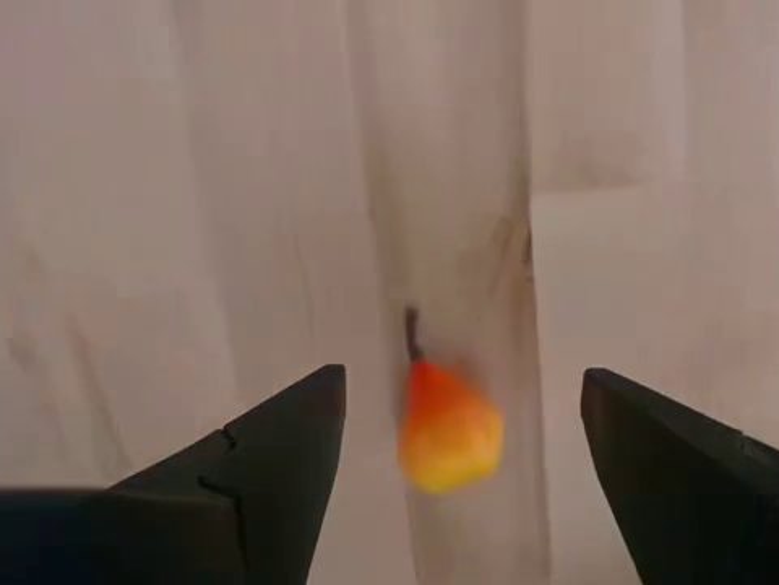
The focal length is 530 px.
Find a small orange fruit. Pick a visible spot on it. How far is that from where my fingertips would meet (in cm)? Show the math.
Where the fingertips would meet: at (475, 386), depth ≈ 10.9 cm
Small orange fruit: at (448, 431), depth ≈ 14.2 cm
Ahead = object depth − fingertip depth = 14.2 − 10.9 = 3.3 cm
Right of the fingertips ≈ -0.4 cm
Down from the fingertips ≈ 1.8 cm
Straight-line distance = √(ahead² + right² + down²) = √(3.3² + (-0.4)² + 1.8²) = 3.8 cm
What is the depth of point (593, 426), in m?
0.102
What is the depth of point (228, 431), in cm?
7.4
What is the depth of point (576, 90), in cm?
14.7
